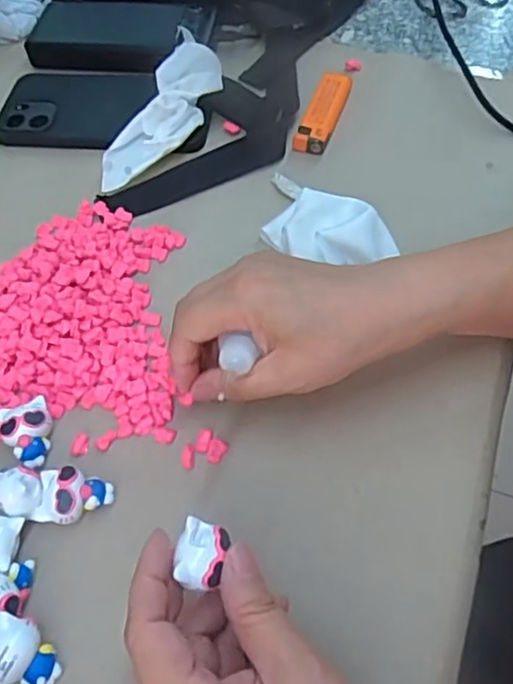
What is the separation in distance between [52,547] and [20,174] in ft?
0.939

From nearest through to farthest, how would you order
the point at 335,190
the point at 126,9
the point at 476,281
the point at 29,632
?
the point at 29,632 < the point at 476,281 < the point at 335,190 < the point at 126,9

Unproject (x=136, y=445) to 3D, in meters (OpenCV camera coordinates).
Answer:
(-0.064, 0.052, 0.350)

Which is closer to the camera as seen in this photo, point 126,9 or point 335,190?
point 335,190

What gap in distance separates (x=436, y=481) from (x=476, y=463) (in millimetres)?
22

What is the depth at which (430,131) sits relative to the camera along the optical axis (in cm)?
47.3

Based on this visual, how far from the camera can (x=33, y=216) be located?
0.474 meters

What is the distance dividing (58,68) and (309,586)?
44.1cm

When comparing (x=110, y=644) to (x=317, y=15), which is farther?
(x=317, y=15)

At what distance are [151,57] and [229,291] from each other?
29.9 centimetres

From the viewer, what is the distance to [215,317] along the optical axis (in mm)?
309

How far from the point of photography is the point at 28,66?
1.728 ft

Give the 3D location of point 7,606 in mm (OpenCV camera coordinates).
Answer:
(-108, 112, 296)

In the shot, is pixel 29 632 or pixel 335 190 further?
pixel 335 190

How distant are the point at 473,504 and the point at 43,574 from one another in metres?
0.206

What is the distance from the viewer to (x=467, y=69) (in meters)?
0.494

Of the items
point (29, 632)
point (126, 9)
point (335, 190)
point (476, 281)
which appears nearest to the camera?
point (29, 632)

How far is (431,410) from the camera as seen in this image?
1.153 ft

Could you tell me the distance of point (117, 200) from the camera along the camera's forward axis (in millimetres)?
443

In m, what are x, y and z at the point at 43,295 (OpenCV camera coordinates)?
(-0.126, -0.029, 0.380)

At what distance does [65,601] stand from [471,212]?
1.065 ft

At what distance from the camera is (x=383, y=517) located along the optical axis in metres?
0.331

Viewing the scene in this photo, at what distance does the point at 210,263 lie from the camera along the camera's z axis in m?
0.415
